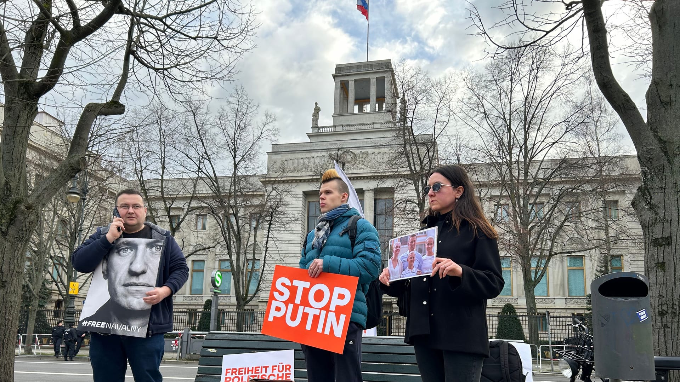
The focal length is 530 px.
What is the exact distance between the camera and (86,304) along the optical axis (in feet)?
14.4

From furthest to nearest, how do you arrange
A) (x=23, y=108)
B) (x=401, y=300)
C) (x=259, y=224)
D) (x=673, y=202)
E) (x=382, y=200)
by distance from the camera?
(x=382, y=200) > (x=259, y=224) > (x=23, y=108) > (x=673, y=202) > (x=401, y=300)

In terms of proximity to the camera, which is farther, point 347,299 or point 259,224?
point 259,224

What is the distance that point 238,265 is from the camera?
29.7m

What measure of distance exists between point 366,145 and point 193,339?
1078 inches

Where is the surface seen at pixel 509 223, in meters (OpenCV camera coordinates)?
(7.39, 1.40, 23.14)

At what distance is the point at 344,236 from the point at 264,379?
2035 mm

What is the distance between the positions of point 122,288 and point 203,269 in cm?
4731

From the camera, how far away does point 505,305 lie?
3412cm

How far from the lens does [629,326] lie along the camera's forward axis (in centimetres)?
402

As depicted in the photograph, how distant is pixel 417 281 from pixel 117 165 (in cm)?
1967

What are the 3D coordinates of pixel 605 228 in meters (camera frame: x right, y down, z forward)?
(12.65, 1.78, 25.31)

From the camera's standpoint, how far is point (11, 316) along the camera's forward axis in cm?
679

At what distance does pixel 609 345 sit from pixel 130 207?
4016 millimetres

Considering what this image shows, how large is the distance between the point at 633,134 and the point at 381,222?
3810 cm

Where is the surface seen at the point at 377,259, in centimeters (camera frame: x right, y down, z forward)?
(31, 56, 433)

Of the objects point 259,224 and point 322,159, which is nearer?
point 259,224

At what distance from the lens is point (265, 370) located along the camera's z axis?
19.4 feet

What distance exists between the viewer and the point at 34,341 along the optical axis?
29.6 metres

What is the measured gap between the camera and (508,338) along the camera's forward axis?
30.1 meters

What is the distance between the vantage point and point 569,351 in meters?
10.7

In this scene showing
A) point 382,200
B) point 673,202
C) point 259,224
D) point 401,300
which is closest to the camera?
point 401,300

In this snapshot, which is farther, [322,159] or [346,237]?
[322,159]
